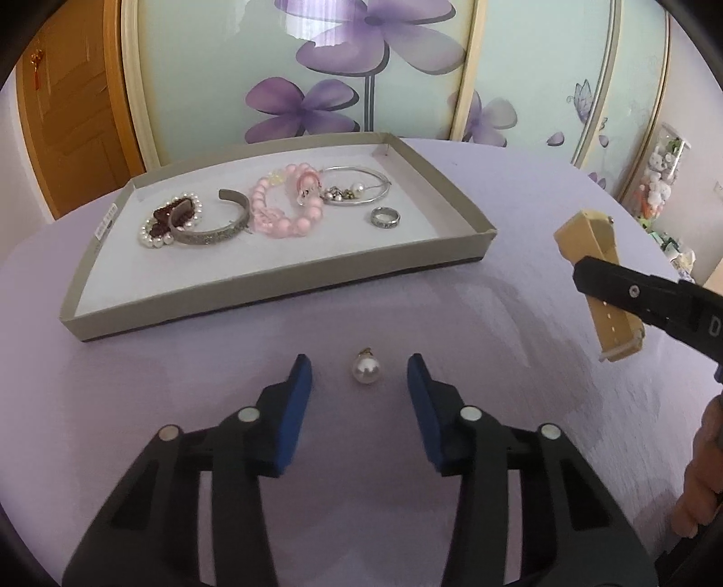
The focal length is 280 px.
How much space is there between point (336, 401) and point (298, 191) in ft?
0.552

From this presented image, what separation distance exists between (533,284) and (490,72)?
0.804 meters

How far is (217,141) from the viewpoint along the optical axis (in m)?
0.521

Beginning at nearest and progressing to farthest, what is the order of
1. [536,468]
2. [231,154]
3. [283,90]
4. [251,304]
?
[536,468], [251,304], [231,154], [283,90]

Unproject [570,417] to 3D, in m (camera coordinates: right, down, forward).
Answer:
(0.118, 0.069, 0.110)

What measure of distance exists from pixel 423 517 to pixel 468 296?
0.125 meters

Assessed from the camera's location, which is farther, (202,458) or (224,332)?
(224,332)

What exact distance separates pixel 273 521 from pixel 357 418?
60 millimetres

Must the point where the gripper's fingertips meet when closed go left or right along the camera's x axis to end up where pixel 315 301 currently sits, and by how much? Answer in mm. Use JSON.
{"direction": "left", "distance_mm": 25}

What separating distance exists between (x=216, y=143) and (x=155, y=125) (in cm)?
17.4

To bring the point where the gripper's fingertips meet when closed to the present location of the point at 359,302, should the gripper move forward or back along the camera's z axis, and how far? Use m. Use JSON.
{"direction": "forward", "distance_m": 0.022}

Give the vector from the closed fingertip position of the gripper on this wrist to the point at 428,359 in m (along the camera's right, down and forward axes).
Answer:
(0.034, -0.003, 0.003)

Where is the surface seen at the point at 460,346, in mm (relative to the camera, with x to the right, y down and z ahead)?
(53, 27, 139)

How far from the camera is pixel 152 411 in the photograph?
0.328 ft

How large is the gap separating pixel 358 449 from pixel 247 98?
67.1 cm

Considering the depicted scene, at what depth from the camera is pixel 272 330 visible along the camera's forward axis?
0.137 meters

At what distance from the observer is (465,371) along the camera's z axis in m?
0.129

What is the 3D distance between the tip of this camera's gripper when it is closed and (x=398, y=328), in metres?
0.030

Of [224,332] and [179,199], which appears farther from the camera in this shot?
[179,199]

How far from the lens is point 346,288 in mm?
158

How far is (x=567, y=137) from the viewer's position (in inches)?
32.08

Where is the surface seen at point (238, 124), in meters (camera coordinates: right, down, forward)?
(-0.284, -0.395, 0.511)

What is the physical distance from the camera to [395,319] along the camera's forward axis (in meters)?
0.147

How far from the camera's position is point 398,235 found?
194mm

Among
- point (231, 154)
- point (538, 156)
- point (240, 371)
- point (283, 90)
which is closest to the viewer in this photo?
point (240, 371)

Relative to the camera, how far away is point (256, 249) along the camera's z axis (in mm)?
175

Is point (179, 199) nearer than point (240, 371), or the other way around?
point (240, 371)
